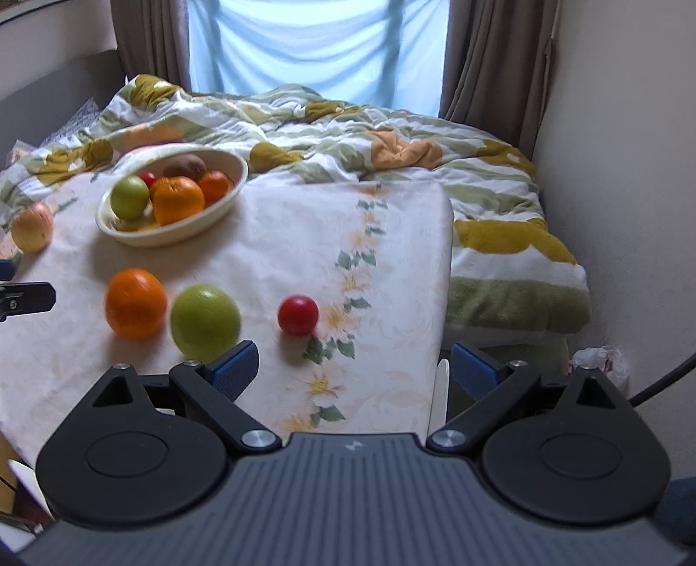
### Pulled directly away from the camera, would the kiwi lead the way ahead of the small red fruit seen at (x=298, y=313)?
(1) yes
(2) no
1

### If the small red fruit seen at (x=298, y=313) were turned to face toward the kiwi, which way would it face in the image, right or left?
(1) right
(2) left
2

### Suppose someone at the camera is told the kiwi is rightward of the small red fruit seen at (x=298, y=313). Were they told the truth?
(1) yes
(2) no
2

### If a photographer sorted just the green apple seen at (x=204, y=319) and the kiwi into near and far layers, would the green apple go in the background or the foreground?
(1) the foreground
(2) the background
1

